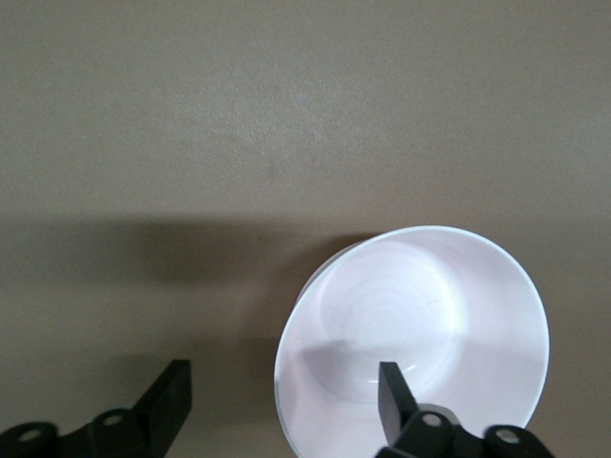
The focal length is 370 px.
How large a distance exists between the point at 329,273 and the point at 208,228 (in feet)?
0.200

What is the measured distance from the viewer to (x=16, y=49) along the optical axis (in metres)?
0.146

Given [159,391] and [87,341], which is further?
[87,341]

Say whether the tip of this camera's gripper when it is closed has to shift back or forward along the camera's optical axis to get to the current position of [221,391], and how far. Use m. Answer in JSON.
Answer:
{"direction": "forward", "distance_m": 0.020}

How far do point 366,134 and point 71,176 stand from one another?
0.432 ft

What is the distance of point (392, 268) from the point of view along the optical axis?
0.184m

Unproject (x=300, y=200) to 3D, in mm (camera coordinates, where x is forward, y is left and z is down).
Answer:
(174, 4, -15)

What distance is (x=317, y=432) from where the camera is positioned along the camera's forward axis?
0.171 meters

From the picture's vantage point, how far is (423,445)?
9.6 cm

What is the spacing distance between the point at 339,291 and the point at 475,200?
0.085 m

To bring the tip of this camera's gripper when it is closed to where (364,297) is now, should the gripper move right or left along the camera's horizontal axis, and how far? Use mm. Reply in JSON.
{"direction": "right", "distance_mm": 38}

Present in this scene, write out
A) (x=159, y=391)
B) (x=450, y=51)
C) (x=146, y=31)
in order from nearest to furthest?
(x=159, y=391) < (x=146, y=31) < (x=450, y=51)

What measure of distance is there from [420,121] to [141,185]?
132 millimetres

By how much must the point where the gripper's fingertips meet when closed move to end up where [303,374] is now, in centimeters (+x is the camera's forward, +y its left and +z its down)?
(1.6, -0.8, 0.7)

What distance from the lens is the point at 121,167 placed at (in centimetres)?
15.9

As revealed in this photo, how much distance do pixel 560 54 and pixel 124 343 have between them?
256 millimetres

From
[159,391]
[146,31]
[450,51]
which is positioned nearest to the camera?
[159,391]

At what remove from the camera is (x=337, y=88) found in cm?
16.9

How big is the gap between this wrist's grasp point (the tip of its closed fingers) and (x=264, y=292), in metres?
0.038

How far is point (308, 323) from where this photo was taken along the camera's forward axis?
181 mm

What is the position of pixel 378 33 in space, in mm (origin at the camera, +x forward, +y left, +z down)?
(168, -32, -91)

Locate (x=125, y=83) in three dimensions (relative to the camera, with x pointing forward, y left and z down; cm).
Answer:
(15.4, 7.7, -6.3)

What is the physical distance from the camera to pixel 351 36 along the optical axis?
0.166 meters

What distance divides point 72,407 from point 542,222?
25.5 centimetres

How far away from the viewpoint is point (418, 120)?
0.178m

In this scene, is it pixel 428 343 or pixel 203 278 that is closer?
pixel 203 278

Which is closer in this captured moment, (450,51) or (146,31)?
(146,31)
